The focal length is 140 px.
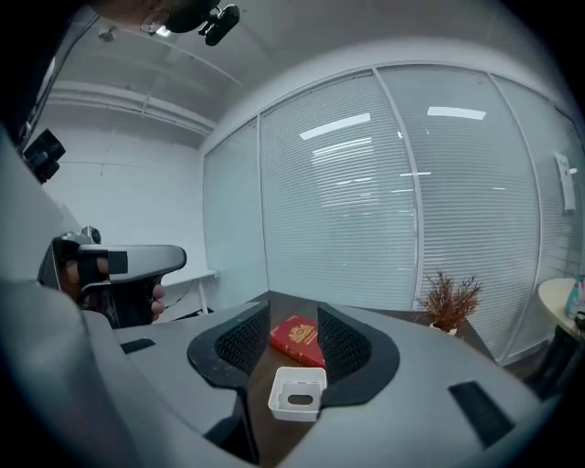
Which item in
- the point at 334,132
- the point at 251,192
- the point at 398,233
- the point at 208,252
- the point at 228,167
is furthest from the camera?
the point at 208,252

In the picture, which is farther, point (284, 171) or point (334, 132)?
point (284, 171)

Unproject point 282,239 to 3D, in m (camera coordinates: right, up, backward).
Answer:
(-0.081, -0.036, -1.029)

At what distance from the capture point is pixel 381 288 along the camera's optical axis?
2.282ft

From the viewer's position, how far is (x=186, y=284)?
54.39 inches

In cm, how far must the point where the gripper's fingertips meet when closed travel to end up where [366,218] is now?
76.3

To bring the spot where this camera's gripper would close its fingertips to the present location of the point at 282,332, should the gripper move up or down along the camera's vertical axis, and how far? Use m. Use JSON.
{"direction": "down", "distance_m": 0.323}

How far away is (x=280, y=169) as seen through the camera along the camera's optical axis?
3.294ft

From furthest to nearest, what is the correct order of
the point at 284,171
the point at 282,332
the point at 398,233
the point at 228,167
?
the point at 228,167 → the point at 284,171 → the point at 398,233 → the point at 282,332

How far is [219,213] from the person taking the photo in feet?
4.709

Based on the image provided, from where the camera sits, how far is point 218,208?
1.443 meters

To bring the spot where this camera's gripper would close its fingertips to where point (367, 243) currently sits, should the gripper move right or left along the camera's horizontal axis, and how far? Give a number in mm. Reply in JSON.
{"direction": "right", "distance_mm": 429}

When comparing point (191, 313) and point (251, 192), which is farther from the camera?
point (191, 313)

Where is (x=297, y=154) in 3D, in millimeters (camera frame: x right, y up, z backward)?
(28, 590, -919)

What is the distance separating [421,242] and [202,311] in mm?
2388

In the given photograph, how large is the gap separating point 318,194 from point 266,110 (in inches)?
40.40

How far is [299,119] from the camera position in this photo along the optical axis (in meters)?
0.889

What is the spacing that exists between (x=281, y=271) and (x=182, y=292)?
133.8 centimetres

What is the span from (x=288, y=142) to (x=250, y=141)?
0.466 metres

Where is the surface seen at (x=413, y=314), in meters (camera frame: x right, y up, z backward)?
(0.609, -0.406, -0.511)

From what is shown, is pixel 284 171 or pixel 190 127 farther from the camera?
pixel 190 127

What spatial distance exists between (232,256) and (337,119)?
1.505 meters

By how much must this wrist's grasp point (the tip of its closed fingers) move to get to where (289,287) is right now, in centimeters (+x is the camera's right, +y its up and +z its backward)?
(-2.7, -35.0, -91.9)

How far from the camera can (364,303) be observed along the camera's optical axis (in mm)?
747

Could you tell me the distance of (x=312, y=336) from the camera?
1.425ft

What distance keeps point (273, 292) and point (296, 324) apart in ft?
1.618

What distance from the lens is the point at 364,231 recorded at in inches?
29.09
